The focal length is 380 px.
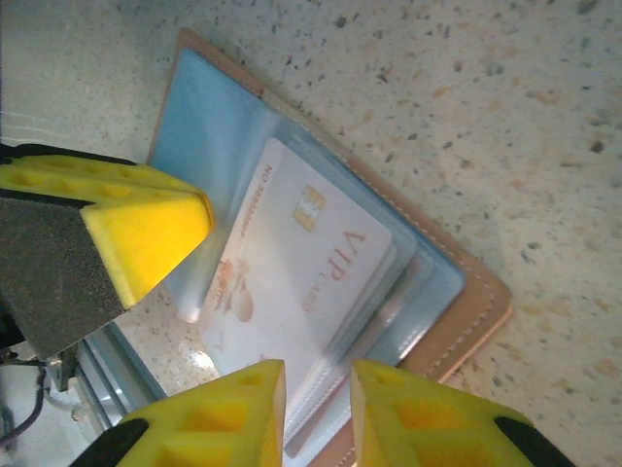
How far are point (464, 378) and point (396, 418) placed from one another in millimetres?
38

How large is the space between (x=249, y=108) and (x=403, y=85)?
5.5 cm

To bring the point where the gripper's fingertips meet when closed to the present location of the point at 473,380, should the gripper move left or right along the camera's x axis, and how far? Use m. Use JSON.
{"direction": "right", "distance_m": 0.038}

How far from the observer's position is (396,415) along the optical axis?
0.211ft

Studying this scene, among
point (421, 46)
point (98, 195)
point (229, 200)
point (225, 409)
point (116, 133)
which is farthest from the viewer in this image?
point (116, 133)

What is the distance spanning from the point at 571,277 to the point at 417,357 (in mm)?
42

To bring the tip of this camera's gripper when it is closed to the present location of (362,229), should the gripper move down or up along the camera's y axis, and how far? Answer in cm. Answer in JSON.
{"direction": "up", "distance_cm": 3.7}

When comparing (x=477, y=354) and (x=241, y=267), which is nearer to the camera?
(x=477, y=354)

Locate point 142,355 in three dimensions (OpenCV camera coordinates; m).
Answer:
(-0.101, 0.070, 0.225)

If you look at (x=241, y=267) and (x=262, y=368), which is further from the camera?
(x=241, y=267)

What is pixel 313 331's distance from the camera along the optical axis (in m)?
0.115

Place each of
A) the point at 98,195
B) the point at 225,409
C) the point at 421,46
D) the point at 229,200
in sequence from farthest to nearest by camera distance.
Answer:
the point at 229,200, the point at 98,195, the point at 421,46, the point at 225,409

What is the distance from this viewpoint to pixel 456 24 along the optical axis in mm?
89

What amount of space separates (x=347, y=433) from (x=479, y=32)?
0.115 m

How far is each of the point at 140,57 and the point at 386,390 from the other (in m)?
0.213

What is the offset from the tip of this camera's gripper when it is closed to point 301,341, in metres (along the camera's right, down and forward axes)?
(-0.005, -0.002, 0.026)

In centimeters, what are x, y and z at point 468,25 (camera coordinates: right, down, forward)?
(3.6, -4.9, 8.7)

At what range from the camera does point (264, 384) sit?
0.076m

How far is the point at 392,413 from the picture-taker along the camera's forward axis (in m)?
0.065

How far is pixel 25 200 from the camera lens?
3.91 inches

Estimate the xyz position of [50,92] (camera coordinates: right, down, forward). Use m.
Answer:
(-0.231, -0.127, 0.331)

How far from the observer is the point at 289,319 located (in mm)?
121

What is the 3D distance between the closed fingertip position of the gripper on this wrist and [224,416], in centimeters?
2.8

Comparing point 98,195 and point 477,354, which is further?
point 98,195

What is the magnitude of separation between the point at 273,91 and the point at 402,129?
55mm

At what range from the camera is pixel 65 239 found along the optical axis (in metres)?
0.105

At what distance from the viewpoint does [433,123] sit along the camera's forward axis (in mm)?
95
